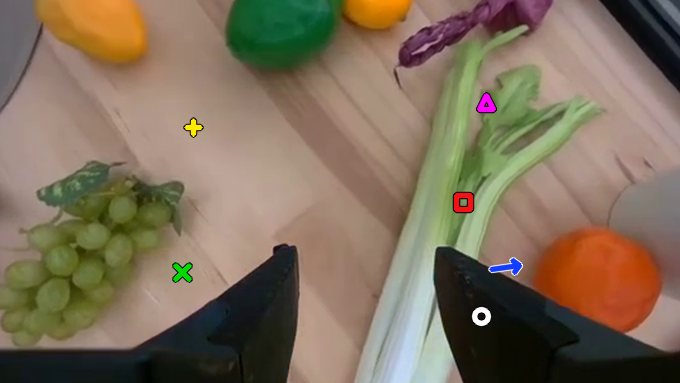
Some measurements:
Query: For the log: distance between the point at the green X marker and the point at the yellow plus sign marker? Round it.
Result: ~4 inches.
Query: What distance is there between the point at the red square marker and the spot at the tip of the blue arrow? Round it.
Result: ~3 inches.
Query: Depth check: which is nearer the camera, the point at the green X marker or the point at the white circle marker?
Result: The point at the white circle marker.
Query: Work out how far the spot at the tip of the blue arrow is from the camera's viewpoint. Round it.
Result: ~13 inches.
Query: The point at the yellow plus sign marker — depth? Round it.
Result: ~12 inches.
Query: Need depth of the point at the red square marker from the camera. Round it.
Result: ~12 inches.
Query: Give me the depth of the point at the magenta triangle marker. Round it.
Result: ~13 inches.
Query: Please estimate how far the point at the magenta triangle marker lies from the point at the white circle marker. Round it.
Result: ~11 inches.
